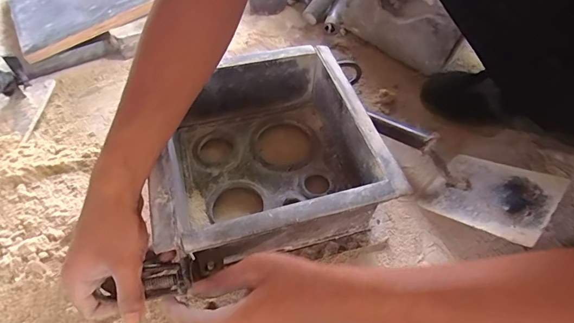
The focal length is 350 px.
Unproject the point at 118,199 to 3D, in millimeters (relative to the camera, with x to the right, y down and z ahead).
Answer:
(-148, 33, 306)

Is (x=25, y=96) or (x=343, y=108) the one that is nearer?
(x=343, y=108)

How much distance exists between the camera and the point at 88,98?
54.2cm

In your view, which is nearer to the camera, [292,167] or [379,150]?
[379,150]

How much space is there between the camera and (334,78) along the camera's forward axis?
425mm

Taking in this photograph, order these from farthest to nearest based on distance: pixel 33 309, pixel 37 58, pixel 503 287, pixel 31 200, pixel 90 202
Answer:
pixel 37 58, pixel 31 200, pixel 33 309, pixel 90 202, pixel 503 287

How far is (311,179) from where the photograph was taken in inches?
17.60

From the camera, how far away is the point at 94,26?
0.568 meters

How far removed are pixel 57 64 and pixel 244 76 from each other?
336mm

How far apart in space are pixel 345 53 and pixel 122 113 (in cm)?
43.0

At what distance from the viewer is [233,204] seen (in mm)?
441

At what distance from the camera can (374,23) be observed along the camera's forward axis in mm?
594

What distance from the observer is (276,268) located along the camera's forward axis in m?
0.279

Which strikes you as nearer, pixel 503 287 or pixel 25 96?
pixel 503 287

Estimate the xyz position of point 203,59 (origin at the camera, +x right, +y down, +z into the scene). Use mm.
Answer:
(-81, -98, 337)

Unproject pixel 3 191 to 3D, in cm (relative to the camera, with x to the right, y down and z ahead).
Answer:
(-30.7, 3.3, 37.9)

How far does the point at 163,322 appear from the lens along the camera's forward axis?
0.357 meters

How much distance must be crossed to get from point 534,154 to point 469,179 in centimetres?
13.5

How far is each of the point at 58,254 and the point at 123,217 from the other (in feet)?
0.377

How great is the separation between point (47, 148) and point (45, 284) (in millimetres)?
202

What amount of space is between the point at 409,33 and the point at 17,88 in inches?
23.33

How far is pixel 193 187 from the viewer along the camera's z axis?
1.430 feet

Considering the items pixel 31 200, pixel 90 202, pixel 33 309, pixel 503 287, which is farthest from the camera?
pixel 31 200
